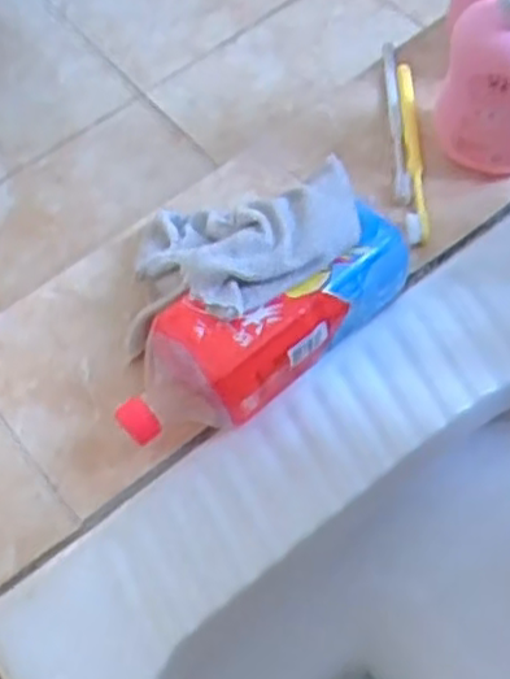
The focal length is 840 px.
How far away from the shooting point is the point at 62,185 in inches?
38.78

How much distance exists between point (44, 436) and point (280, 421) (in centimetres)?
16.9

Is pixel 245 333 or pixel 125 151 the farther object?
pixel 125 151

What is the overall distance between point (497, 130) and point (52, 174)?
1.746ft

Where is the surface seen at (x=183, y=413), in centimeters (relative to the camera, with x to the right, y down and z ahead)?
(-4.8, 5.1, 56.9)

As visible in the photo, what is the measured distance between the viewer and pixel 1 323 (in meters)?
0.666

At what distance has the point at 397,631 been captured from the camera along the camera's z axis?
64.0 cm

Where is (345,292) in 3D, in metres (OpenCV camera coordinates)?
(0.060, -0.030, 0.561)

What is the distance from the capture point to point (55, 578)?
1.782 ft

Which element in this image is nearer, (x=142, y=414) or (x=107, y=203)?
(x=142, y=414)

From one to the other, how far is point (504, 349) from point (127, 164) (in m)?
0.546

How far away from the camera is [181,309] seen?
569 millimetres

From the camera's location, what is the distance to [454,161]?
27.33 inches

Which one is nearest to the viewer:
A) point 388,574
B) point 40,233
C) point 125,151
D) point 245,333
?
point 245,333

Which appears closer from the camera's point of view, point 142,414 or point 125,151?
point 142,414

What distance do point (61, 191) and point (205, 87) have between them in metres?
0.222

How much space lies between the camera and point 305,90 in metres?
1.060

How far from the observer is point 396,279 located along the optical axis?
602mm

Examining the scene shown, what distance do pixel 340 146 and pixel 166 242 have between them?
0.188 metres

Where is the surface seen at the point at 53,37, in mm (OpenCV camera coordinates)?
(-296, -441, 1308)

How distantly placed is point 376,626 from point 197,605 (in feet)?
0.607

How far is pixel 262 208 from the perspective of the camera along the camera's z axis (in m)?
0.586

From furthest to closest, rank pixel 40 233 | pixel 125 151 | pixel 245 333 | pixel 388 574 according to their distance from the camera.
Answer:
pixel 125 151 > pixel 40 233 > pixel 388 574 > pixel 245 333
